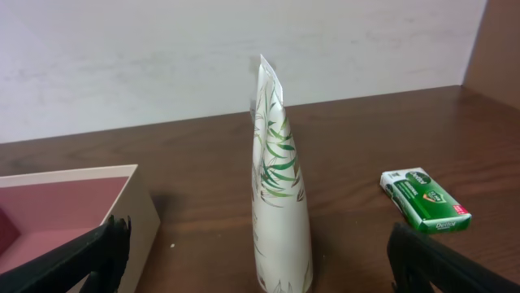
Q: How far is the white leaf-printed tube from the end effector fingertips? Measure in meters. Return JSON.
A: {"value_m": 0.075}
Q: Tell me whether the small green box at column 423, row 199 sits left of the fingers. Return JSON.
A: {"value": false}
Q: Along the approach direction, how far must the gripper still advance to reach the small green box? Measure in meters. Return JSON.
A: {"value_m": 0.168}
